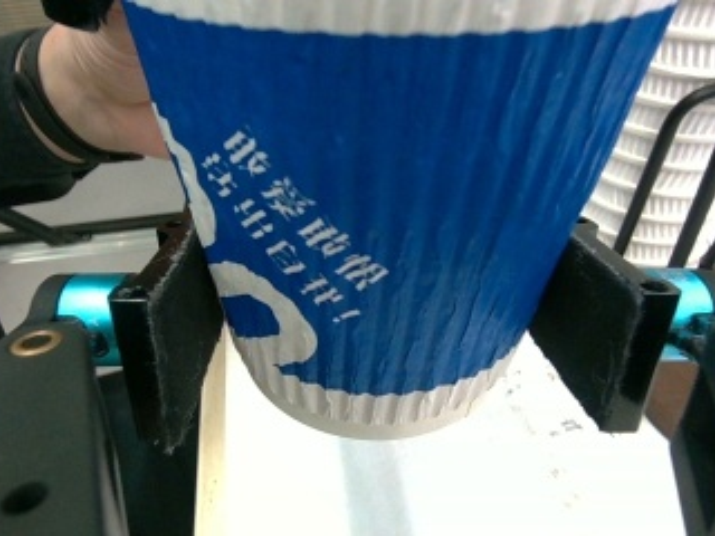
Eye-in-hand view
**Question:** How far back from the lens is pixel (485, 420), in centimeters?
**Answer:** 23.4 cm.

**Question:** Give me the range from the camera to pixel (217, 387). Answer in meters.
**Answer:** 0.256 m.

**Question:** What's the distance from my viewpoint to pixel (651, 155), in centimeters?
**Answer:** 22.7 cm.

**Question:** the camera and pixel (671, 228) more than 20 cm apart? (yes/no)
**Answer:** Yes.

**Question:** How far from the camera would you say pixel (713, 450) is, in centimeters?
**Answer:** 7.1 cm.

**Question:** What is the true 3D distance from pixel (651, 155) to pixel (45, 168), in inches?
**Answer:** 11.9 in.

